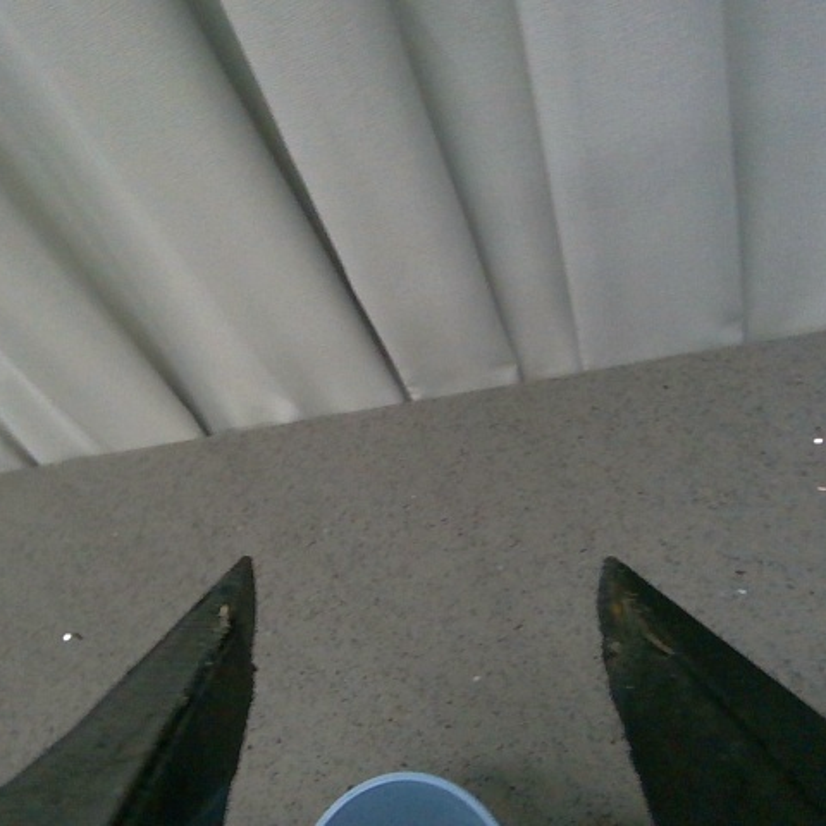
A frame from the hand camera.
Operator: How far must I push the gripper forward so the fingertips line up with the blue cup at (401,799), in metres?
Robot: 0.062
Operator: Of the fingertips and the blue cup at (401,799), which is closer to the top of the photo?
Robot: the fingertips
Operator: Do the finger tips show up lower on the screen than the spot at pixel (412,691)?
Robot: no
